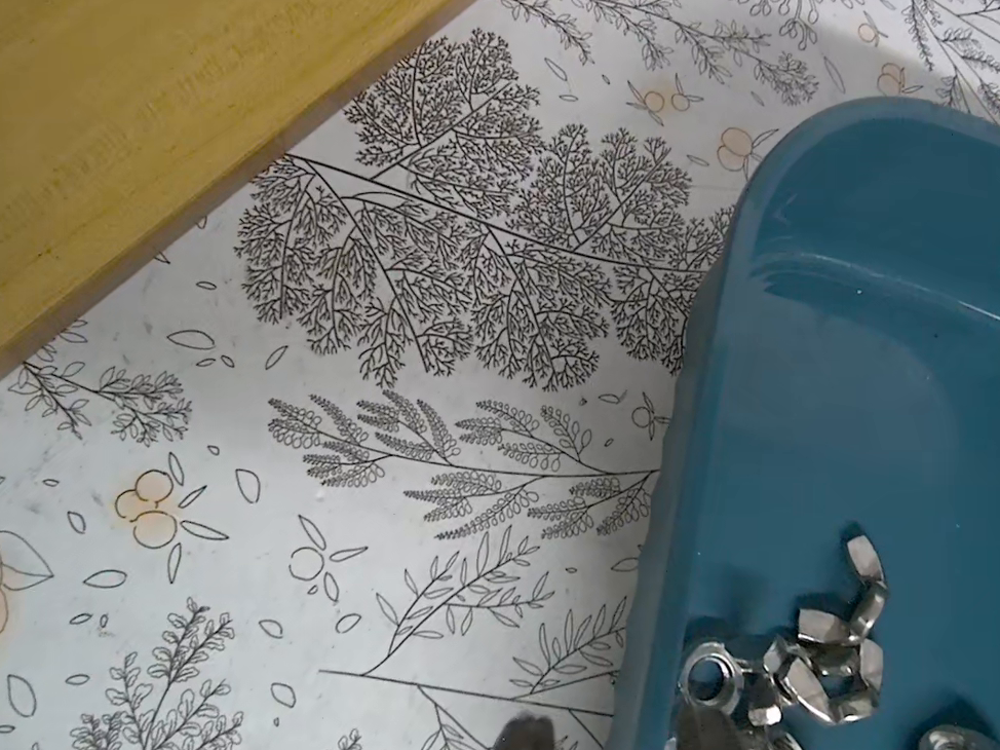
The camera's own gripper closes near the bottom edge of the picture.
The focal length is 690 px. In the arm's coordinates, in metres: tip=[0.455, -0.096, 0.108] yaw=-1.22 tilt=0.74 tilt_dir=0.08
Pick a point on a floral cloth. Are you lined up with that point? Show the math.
Floral cloth: pixel (110, 698)
Going straight down, the gripper lands at: (517, 636)
Offset right in the picture ≈ -0.095 m
Offset up in the picture ≈ -0.010 m
Picture right, in the arm's axes = (cos(yaw), sin(yaw)) = (cos(-1.22), sin(-1.22)) = (0.344, -0.939)
Picture up, in the arm's axes = (-sin(yaw), cos(yaw)) = (0.939, 0.344)
Move = offset right × picture right + offset up × picture up = -0.095 × (0.344, -0.939) + (-0.010) × (0.939, 0.344) = (-0.042, 0.086) m
Target = tip + move = (0.455, -0.096) + (-0.042, 0.086) = (0.413, -0.010) m
Length of the move = √((-0.042)² + 0.086²) = 0.096 m
Lined up (within 0.02 m)? 0.096 ≥ 0.02, so no
